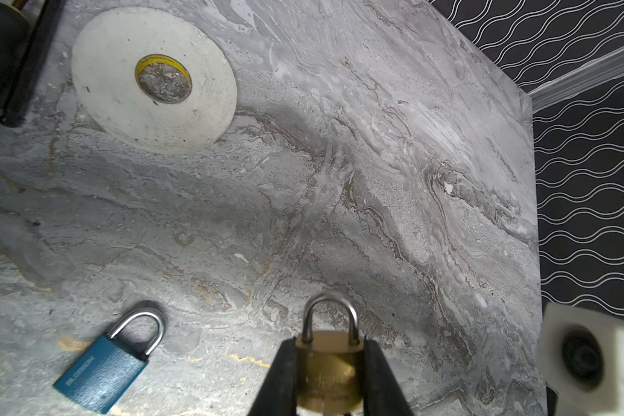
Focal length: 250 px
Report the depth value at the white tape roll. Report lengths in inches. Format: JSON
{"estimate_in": 8.2}
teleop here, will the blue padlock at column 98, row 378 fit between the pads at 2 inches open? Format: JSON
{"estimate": true}
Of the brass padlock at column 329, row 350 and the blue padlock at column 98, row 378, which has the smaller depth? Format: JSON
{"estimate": "brass padlock"}
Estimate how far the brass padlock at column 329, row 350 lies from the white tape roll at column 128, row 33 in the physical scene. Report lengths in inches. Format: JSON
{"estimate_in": 10.9}
